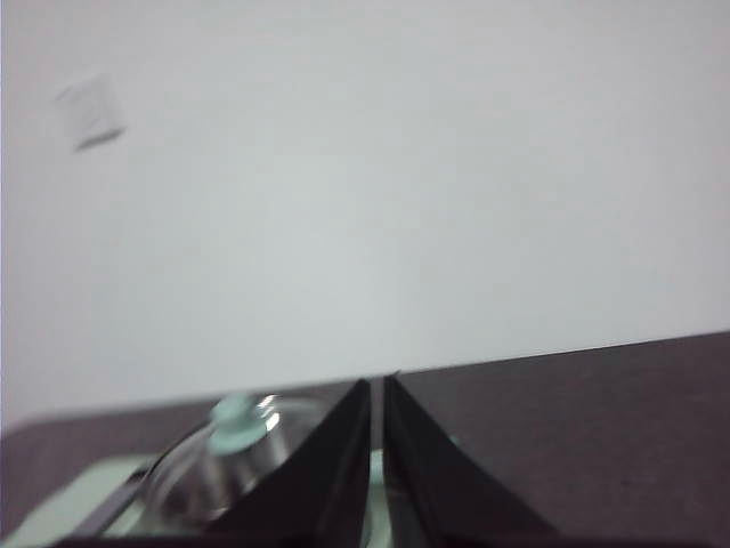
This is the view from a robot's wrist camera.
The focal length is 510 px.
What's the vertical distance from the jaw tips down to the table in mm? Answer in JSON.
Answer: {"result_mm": 294}
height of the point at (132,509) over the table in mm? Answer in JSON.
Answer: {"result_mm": 107}
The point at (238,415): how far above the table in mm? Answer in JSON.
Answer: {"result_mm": 180}
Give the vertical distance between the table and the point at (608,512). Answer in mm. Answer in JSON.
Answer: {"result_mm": 0}
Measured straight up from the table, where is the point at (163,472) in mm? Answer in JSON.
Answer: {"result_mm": 142}
